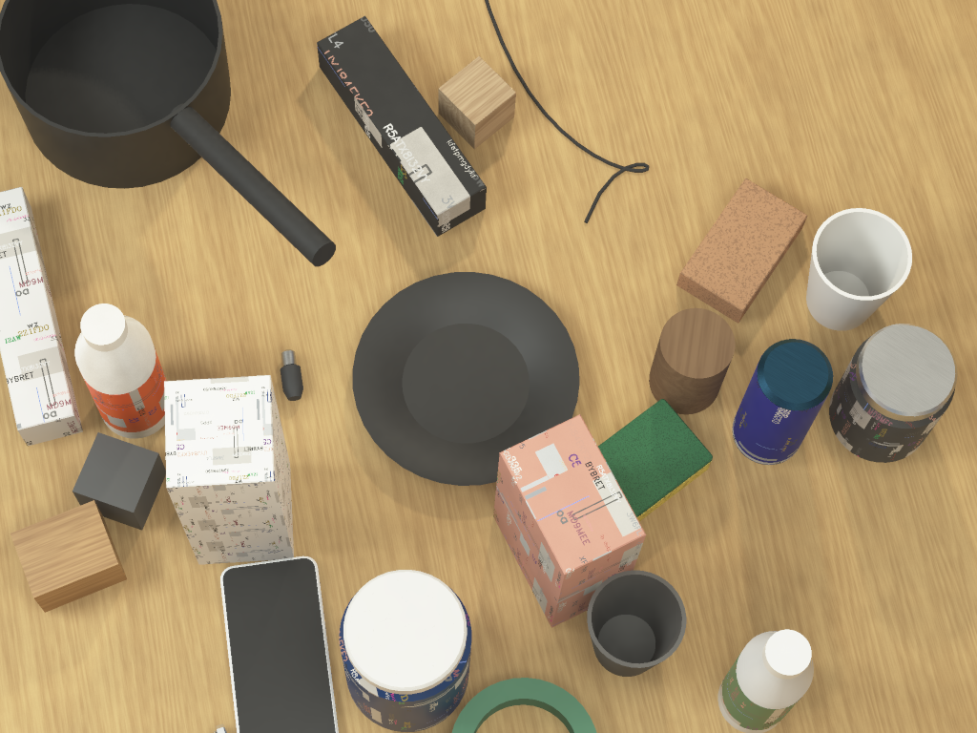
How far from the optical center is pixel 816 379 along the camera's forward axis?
55.80 inches

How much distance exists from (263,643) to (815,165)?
57.2 centimetres

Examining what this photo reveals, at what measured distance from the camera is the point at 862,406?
1.46 m

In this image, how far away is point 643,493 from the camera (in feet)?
4.91

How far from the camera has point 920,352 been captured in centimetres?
145.5

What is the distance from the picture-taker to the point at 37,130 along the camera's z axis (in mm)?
1546

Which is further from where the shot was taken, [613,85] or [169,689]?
[613,85]

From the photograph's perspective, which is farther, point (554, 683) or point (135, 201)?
point (135, 201)

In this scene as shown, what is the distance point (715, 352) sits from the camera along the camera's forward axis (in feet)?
4.85

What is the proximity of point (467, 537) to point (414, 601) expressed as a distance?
16.6 centimetres

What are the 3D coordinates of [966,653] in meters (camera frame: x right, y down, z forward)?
(0.348, 0.208, 1.490)

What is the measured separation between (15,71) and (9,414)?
0.27 metres

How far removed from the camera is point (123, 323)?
1384 millimetres

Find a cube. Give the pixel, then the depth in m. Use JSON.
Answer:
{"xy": [120, 480], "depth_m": 1.470}

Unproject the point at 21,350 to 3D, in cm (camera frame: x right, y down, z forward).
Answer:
(-34.4, -1.2, 151.0)

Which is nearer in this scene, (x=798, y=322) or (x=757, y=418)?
(x=757, y=418)

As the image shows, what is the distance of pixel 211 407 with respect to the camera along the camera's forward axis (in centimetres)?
133.3

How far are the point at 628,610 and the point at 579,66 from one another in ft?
1.48
